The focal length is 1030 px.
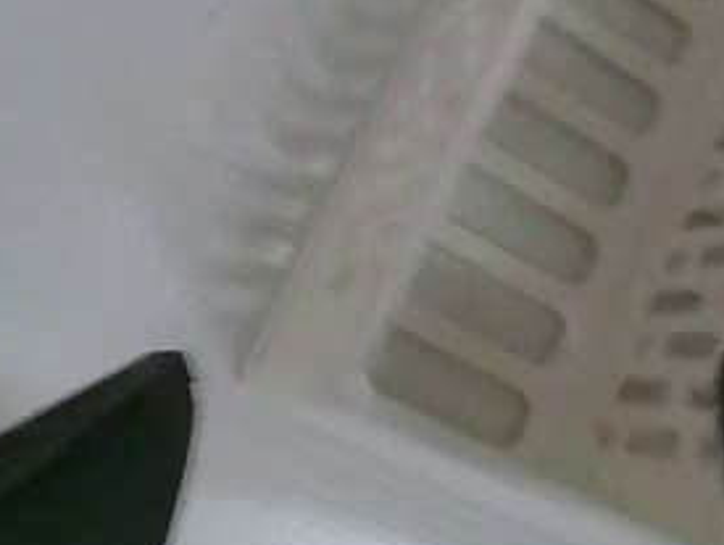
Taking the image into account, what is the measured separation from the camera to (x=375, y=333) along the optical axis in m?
0.265

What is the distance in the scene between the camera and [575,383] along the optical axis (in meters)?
0.276

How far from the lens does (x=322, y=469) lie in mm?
262

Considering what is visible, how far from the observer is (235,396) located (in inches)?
10.12

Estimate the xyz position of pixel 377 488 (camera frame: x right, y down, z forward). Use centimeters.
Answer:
(0.5, 5.5, 26.5)

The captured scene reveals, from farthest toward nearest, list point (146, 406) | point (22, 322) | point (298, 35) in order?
point (298, 35) → point (22, 322) → point (146, 406)

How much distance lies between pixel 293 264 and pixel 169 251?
0.030 m

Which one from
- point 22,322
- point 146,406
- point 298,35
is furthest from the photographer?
point 298,35

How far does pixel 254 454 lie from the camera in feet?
0.847

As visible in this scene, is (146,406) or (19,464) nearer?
(19,464)

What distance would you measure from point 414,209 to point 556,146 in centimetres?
4.6

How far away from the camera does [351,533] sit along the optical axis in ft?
0.867

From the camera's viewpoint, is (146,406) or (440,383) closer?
(146,406)

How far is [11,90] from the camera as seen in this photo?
25.3 cm

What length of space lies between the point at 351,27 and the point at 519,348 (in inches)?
3.77

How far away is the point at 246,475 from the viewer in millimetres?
258

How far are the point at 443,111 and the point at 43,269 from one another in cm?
10.6

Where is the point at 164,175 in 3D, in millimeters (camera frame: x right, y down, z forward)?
(-48, -24, 260)

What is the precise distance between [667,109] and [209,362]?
0.146 m

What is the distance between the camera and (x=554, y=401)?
27.4 cm

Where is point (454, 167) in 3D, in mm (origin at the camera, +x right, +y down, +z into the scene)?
(25, -28, 270)

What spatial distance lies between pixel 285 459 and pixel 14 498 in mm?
161

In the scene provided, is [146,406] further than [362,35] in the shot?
No
